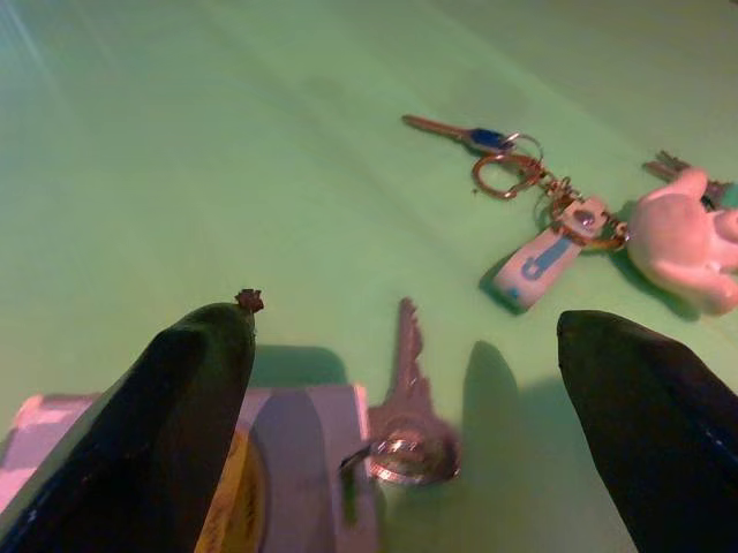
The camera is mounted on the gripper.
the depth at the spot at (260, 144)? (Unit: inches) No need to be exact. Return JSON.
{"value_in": 7}

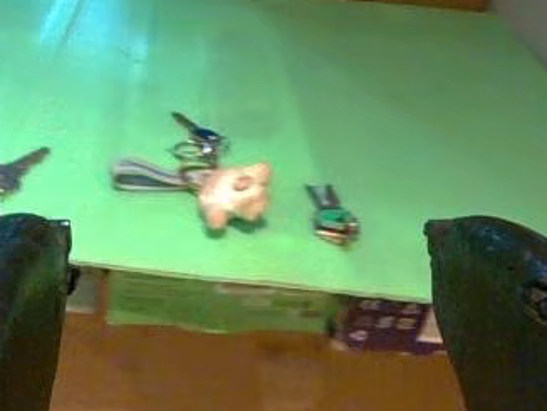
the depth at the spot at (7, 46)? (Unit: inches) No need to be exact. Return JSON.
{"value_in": 21}

